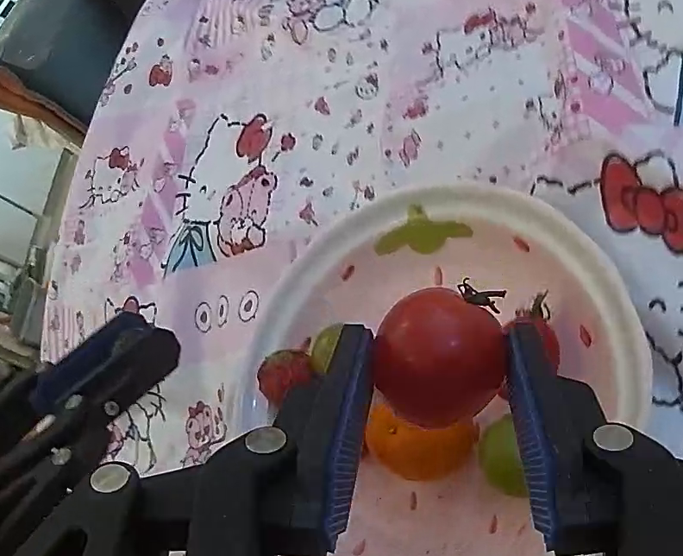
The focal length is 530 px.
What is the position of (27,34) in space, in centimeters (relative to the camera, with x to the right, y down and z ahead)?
(-35.1, -23.7, 45.4)

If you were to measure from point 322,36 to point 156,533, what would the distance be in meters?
0.357

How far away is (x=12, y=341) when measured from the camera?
4.648 feet

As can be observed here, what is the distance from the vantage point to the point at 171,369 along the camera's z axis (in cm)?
18.8

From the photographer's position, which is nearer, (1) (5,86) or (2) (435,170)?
(2) (435,170)

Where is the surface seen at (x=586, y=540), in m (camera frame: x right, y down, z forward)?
(0.033, 0.039, 0.064)

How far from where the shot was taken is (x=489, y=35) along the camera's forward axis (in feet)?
0.869

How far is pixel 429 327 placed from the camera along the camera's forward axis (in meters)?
0.123

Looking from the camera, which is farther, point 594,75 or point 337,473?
point 594,75

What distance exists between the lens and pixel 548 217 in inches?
7.78

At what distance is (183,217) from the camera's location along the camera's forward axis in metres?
0.372

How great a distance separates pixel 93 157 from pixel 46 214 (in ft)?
7.533

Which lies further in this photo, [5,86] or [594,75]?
[5,86]

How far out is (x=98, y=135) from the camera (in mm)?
448

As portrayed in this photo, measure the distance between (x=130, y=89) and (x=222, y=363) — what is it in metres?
0.288

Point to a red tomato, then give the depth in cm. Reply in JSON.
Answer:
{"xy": [437, 354], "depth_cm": 12.2}

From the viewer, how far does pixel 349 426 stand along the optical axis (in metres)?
0.093

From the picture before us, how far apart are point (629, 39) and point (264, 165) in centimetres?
22.9
